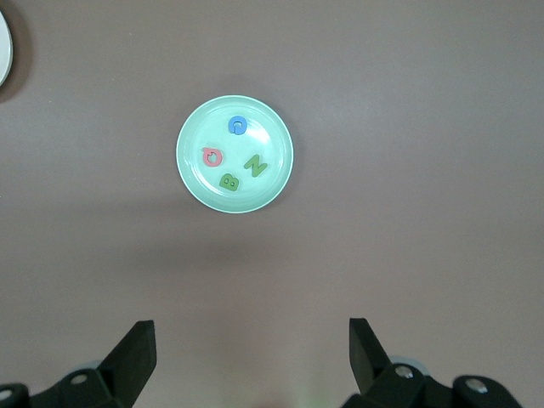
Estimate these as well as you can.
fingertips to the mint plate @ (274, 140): 17.4 inches
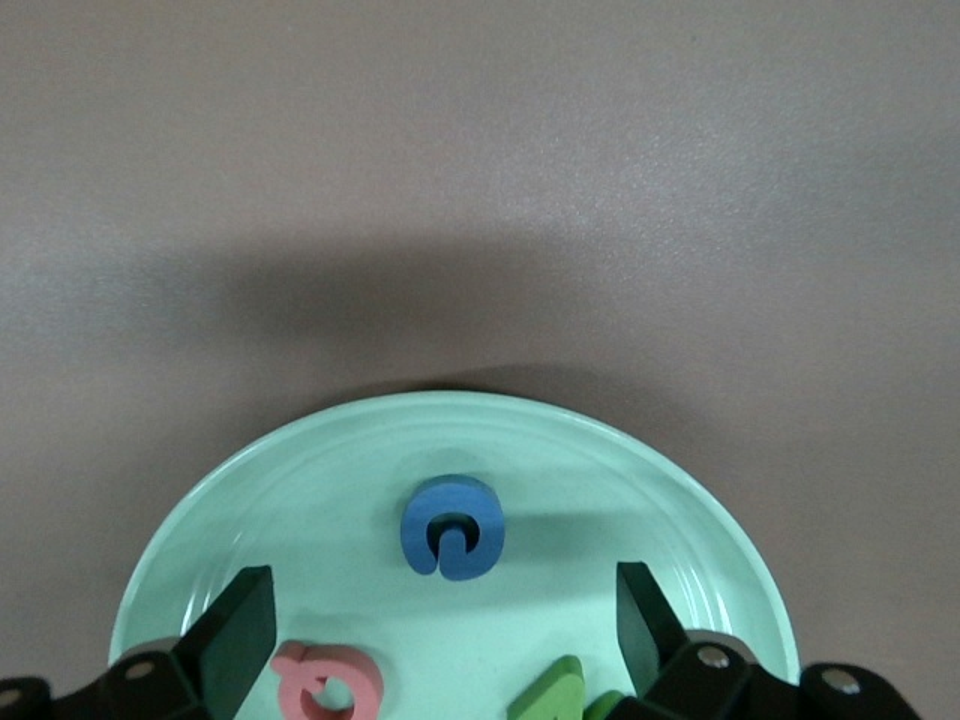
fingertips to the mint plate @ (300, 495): 2.0 inches
